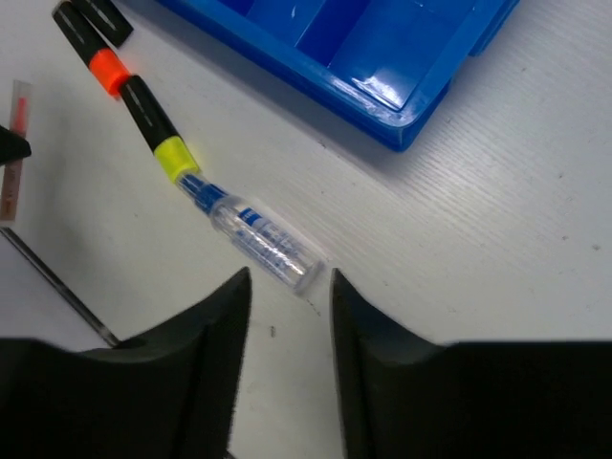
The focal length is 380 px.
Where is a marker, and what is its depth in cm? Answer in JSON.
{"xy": [88, 43], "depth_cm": 32.6}
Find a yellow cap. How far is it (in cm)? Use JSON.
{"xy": [173, 155], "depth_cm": 30.4}
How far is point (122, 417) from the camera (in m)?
0.052
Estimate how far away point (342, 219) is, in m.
0.283
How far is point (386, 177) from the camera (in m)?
0.275
